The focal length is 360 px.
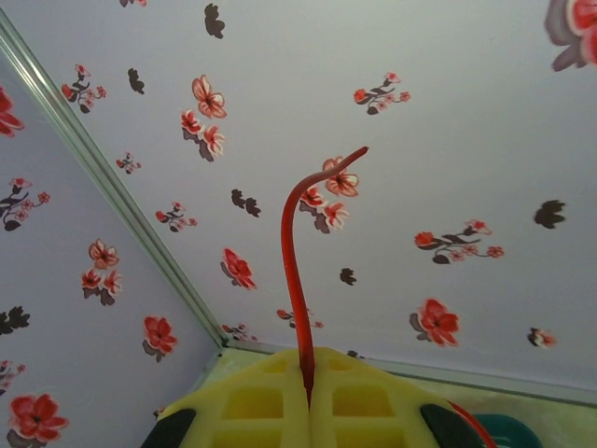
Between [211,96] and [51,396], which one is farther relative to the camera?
[51,396]

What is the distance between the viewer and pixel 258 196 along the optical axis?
0.65 metres

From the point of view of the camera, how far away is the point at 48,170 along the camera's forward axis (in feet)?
2.30

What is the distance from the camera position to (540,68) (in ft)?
1.21

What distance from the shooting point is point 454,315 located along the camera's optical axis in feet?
2.00

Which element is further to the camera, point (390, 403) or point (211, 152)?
point (211, 152)

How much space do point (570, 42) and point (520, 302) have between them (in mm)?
358

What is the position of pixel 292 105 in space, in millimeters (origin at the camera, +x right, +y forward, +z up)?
(-12, 513, 169)

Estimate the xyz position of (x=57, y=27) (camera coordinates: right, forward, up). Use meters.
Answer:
(-0.417, 0.615, 0.337)

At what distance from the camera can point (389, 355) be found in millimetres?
751

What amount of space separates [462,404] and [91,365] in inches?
28.68

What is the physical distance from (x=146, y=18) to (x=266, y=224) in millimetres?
377

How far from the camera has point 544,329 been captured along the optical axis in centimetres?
54.8

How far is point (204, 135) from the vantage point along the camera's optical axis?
0.62 m

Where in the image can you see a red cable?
[291, 252]

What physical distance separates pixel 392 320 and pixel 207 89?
518mm

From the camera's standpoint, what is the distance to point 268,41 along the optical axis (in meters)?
0.47

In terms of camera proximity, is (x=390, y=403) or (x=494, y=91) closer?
(x=390, y=403)
